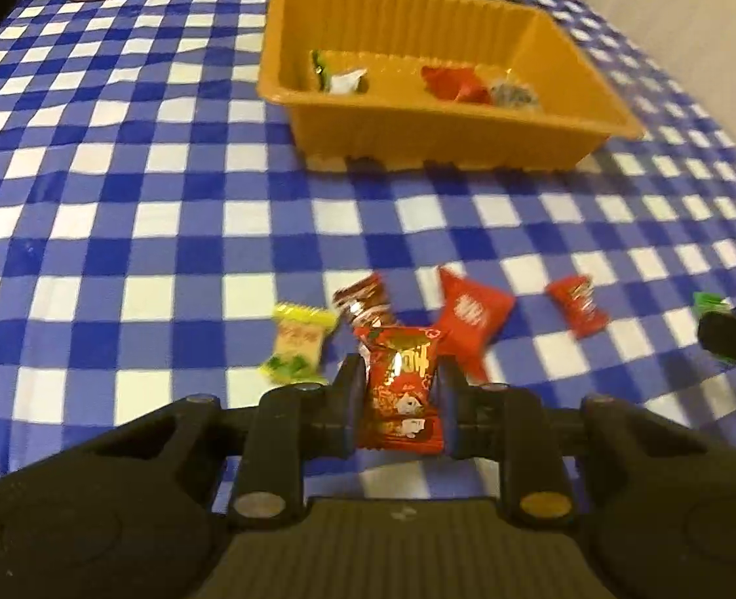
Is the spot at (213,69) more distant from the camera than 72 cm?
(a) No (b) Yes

a

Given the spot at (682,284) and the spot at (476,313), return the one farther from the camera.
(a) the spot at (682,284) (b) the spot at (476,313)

a

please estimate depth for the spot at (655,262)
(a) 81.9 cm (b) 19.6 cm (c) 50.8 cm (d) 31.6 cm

d

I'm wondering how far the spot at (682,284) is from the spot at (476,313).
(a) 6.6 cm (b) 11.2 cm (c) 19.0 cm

c

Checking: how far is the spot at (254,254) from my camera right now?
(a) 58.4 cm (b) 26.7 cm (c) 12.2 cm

b

